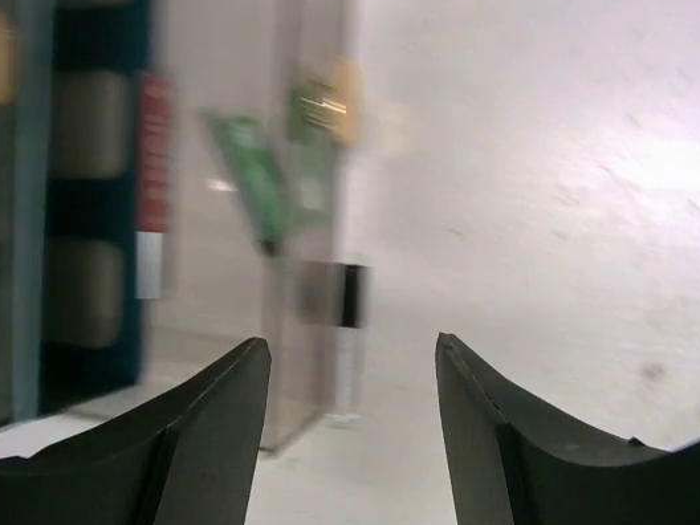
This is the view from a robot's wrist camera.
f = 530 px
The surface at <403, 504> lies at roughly 28 centimeters from the camera.
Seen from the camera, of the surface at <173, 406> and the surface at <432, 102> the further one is the surface at <432, 102>.
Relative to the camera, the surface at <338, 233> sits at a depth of 28 centimeters.
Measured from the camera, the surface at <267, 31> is 30 centimeters away.
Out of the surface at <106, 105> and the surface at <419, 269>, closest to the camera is the surface at <419, 269>.
